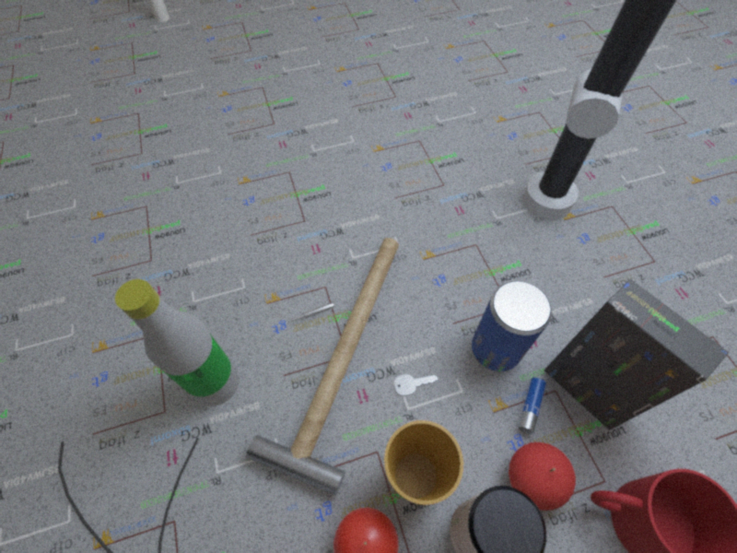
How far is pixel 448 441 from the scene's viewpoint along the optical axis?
452 millimetres

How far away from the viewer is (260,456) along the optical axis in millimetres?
509

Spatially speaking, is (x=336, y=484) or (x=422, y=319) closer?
(x=336, y=484)

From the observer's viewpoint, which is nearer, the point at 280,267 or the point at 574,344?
the point at 574,344

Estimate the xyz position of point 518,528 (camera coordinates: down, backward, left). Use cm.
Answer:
(21.2, -38.5, -12.6)

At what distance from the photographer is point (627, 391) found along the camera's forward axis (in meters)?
0.473

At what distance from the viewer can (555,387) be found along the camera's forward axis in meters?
0.570

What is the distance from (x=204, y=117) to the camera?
32.99 inches

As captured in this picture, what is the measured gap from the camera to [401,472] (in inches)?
20.39

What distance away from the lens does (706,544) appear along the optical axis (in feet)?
1.510

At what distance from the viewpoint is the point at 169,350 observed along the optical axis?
432 mm

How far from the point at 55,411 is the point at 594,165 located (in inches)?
34.03

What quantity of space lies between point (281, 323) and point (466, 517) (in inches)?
13.18

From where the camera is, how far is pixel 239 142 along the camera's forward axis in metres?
0.803

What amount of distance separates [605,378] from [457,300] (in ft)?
0.690

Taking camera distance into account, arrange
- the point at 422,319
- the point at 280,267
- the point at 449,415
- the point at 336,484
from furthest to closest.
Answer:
the point at 280,267 > the point at 422,319 > the point at 449,415 > the point at 336,484

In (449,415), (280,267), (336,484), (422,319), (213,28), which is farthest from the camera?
(213,28)

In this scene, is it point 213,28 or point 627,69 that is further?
point 213,28

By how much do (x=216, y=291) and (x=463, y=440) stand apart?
15.20 inches

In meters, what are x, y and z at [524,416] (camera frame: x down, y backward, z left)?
(0.164, -0.537, -0.184)

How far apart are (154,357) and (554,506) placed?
1.391ft

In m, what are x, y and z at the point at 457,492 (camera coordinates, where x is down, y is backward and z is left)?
(0.241, -0.510, -0.099)

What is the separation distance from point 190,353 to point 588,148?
0.545 m
